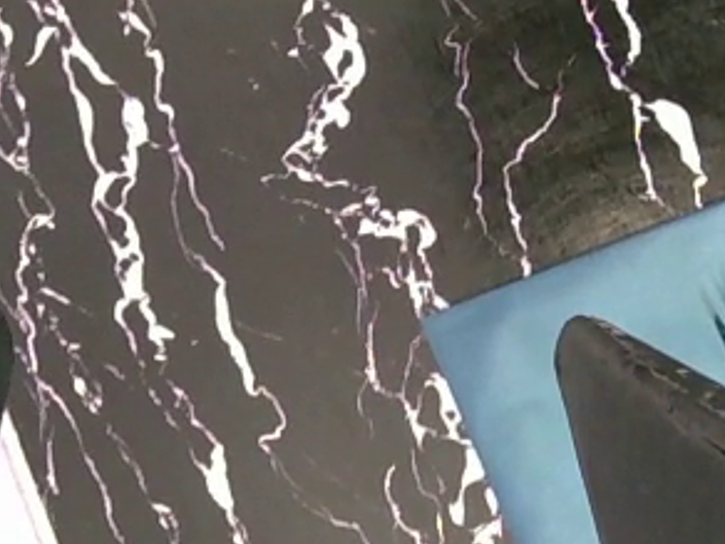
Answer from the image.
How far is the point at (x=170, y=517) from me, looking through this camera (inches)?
about 17.7 inches
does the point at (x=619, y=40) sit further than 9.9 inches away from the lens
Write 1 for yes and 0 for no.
1
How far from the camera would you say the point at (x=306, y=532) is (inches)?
about 16.4 inches
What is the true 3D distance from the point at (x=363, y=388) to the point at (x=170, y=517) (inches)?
about 4.9 inches
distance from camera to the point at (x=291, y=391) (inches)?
about 16.1 inches
